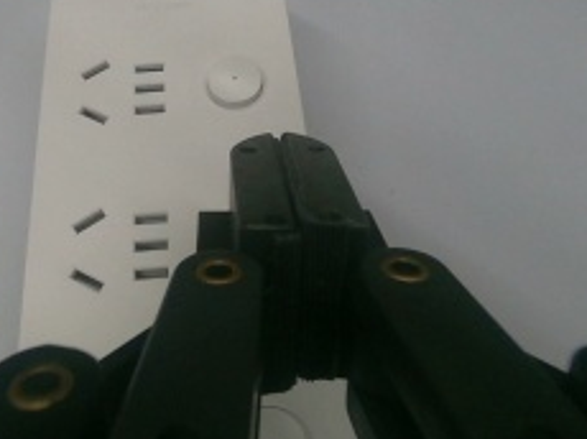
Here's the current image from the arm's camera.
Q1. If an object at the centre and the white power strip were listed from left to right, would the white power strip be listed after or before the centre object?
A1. before

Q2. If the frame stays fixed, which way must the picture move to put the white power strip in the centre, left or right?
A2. right

